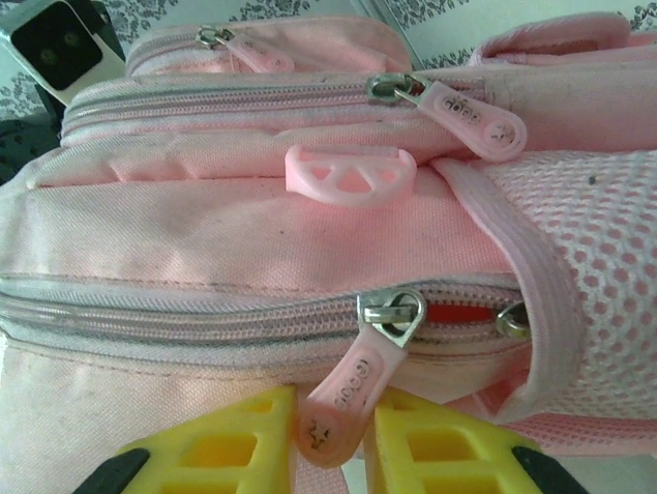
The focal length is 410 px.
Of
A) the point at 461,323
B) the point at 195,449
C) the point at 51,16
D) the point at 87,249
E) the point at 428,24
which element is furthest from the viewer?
the point at 428,24

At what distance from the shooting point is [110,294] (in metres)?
0.109

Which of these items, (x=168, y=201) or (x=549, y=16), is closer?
(x=168, y=201)

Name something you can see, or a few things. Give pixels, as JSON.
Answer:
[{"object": "mesh side pocket", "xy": [604, 269]}]

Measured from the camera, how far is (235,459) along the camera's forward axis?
71 mm

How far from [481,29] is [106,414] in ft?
2.129

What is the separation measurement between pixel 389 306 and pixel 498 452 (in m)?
0.034

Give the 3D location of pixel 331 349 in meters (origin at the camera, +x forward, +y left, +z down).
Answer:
(0.093, -0.001, 0.023)

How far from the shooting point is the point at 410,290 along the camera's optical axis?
0.085m

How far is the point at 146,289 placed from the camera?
0.352ft

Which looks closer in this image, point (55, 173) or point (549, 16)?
point (55, 173)

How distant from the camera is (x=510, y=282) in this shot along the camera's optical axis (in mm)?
86

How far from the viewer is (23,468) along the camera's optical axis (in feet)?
0.339

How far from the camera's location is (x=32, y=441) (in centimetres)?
10.3

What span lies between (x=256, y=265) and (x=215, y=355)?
2.3 centimetres

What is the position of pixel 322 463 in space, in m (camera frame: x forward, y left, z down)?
(0.083, 0.001, 0.045)

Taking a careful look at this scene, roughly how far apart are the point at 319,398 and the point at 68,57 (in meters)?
0.292

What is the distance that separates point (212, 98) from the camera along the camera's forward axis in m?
0.124
